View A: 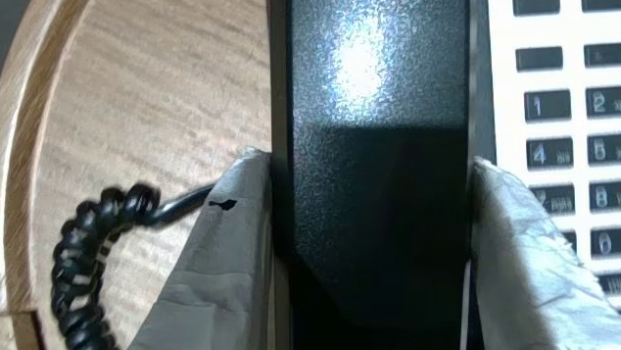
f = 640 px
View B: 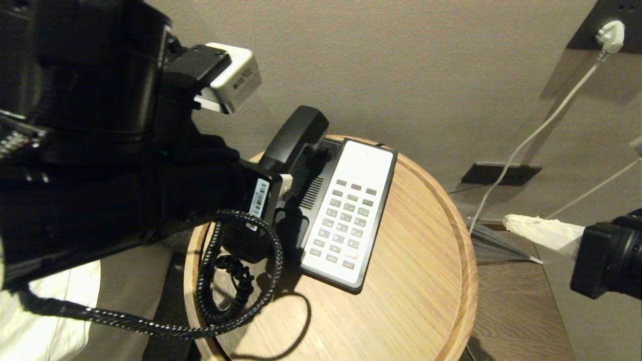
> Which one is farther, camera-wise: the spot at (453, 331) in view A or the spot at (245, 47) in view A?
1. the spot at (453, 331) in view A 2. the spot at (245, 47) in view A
2
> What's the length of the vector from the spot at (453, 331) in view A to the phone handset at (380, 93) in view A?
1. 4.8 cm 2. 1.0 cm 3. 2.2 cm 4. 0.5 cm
1
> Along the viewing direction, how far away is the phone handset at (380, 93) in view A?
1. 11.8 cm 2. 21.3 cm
1
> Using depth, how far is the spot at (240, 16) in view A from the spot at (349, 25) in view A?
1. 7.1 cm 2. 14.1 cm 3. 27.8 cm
2
